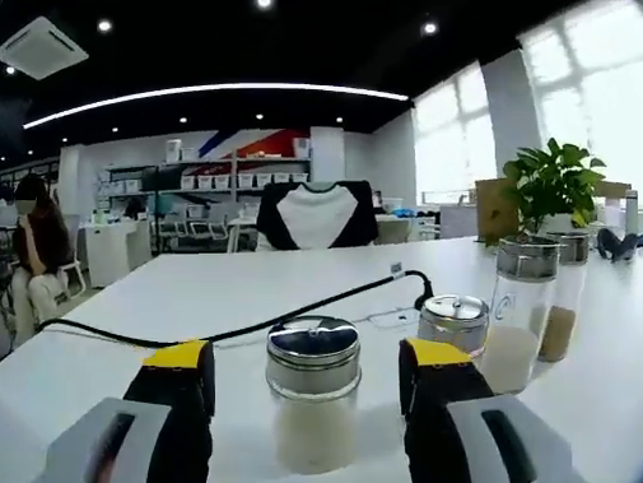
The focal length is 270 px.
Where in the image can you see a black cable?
(255, 328)

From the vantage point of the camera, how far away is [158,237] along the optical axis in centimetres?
298.9

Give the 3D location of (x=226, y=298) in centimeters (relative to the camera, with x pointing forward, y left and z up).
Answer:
(41.3, 15.5, -9.6)

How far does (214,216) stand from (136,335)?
4.705m

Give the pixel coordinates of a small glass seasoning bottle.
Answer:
(312, 405)

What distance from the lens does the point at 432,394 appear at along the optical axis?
0.068 meters

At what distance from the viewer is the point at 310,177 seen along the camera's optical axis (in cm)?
494.3

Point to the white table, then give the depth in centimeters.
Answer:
(211, 305), 38.1 centimeters

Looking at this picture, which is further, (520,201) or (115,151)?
(115,151)

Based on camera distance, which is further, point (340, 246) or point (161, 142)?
point (161, 142)

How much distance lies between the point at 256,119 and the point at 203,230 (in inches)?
94.64

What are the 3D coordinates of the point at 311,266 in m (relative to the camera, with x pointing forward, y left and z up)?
(0.661, 0.025, -0.063)

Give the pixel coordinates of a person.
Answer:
[40, 252]

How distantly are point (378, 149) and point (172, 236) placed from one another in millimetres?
4259

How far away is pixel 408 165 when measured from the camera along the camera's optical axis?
4.261 m

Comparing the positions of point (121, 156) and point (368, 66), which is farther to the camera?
point (121, 156)

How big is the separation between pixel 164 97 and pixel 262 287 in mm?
4606

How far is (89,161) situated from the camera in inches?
145.74

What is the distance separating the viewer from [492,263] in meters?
0.606

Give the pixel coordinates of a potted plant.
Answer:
[554, 184]

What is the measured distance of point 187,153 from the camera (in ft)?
14.880

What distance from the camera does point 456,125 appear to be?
299.6cm
